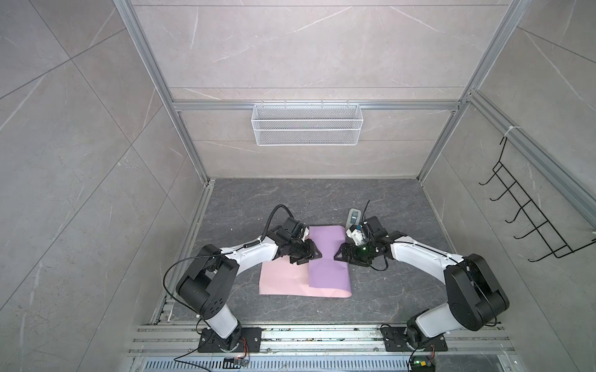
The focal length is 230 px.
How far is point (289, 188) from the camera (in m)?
1.191
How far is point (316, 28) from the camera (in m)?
0.736
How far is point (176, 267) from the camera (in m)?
0.965
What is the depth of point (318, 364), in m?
0.713
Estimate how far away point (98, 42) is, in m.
0.618
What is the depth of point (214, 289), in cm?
45.4
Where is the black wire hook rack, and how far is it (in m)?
(558, 247), 0.598 m
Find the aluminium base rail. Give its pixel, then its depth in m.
(285, 347), 0.743 m
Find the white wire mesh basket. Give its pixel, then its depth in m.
(270, 128), 0.952 m
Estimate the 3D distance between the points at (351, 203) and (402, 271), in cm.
37.5
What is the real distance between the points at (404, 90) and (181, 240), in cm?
116.1
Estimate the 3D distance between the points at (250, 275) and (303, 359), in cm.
34.2
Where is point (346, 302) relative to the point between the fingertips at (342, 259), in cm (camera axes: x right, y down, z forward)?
0.9, 14.2, -4.9
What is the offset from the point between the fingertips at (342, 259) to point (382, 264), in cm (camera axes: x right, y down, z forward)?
10.8, -2.4, -14.2
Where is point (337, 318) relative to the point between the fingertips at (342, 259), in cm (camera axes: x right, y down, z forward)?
-3.1, 18.4, -8.3
